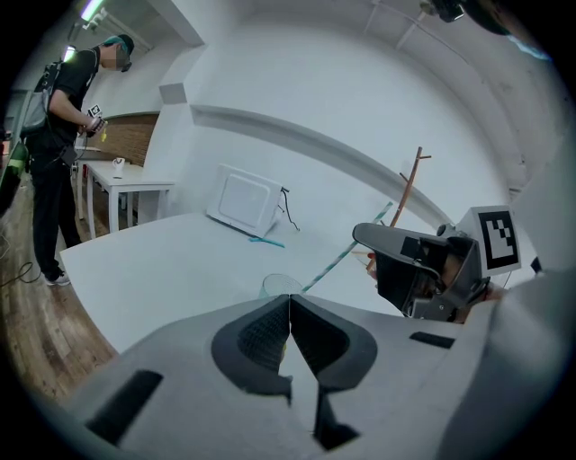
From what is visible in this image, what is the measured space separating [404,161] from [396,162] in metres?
0.09

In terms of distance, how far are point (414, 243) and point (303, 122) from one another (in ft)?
3.44

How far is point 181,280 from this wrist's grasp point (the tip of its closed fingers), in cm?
26.7

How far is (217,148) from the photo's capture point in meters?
1.02

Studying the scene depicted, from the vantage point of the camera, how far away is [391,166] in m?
0.84

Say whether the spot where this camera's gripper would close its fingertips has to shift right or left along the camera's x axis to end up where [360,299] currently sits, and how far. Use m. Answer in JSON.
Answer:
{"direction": "right", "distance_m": 0.253}

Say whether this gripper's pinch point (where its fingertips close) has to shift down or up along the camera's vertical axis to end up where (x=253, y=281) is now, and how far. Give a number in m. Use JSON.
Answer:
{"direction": "down", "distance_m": 0.082}

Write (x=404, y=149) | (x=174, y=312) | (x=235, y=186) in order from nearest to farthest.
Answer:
1. (x=174, y=312)
2. (x=235, y=186)
3. (x=404, y=149)

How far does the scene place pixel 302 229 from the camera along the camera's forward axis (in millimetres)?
1118

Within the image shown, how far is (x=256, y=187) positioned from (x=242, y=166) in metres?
0.69

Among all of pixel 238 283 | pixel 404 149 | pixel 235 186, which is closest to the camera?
pixel 238 283

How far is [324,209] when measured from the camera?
1.08 meters

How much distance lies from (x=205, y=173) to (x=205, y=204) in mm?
282

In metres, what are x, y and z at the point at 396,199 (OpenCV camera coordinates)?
(0.964, -0.269, 1.006)

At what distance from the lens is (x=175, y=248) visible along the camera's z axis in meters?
0.31

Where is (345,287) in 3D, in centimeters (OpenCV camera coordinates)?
(21.9, 22.3, 47.5)

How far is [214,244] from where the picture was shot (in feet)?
1.35

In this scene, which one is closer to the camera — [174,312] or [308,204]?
[174,312]

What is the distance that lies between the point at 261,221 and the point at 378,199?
40.41 inches

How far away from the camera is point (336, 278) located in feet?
1.69

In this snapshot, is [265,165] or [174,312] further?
[265,165]

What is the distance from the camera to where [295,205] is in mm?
1087

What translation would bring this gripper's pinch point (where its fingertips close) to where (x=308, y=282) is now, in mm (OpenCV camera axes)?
(58, 121, 311)

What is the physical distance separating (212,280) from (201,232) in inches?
9.56

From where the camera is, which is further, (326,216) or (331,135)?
(326,216)

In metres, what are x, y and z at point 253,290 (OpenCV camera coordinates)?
(-0.082, 0.147, 0.301)

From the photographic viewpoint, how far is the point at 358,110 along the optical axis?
2.488 ft
